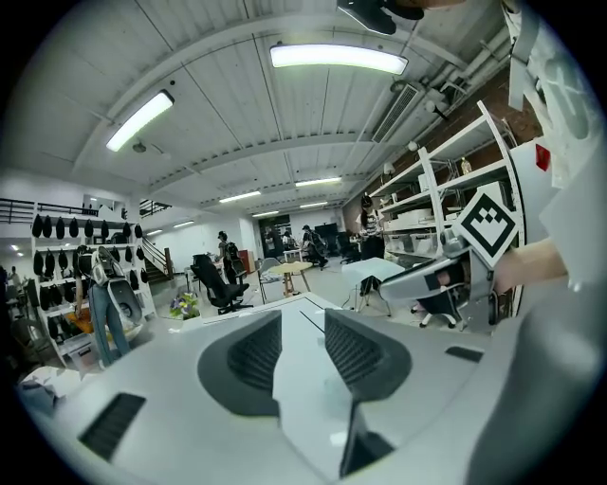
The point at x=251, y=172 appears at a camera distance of 3.16 meters.
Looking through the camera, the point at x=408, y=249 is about 2.00 meters away.
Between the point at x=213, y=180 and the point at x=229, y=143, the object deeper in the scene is the point at x=213, y=180.
